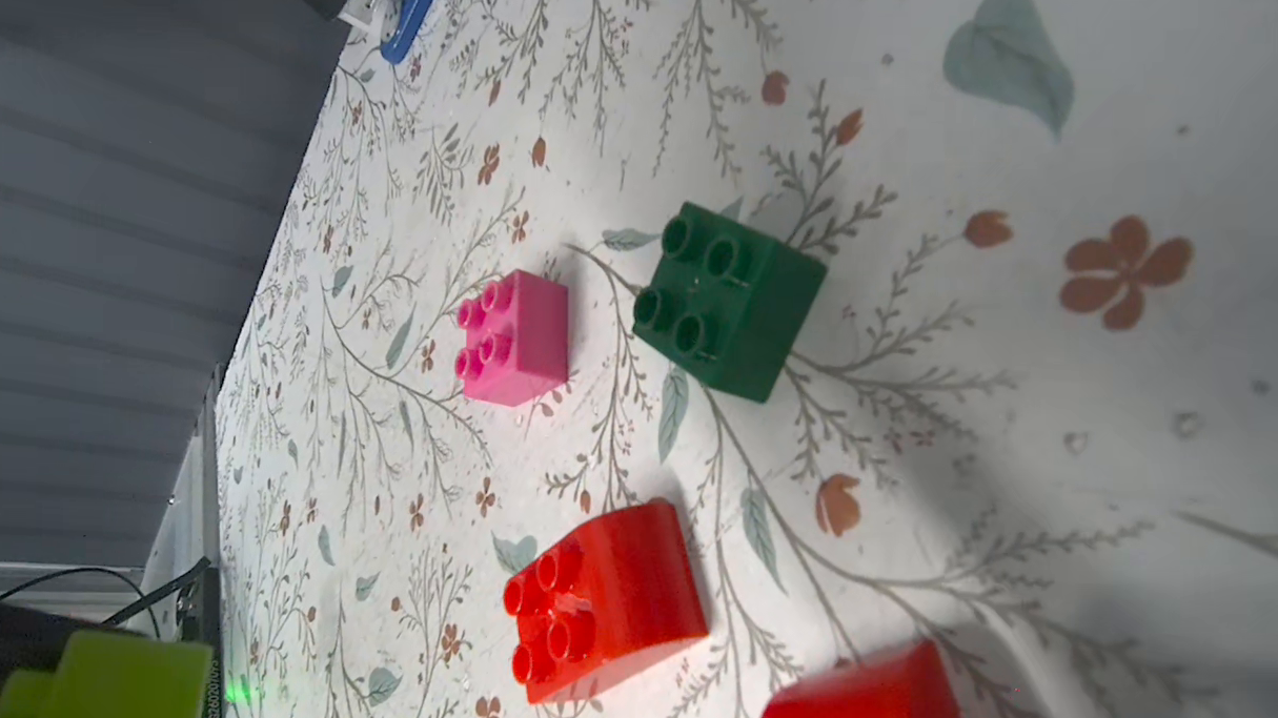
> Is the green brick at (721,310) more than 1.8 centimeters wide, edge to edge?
Yes.
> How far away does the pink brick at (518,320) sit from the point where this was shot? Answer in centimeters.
Approximately 21.6 centimeters.
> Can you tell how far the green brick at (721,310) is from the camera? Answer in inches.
Approximately 6.0 inches.
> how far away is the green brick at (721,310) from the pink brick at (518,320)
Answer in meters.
Approximately 0.085 meters.
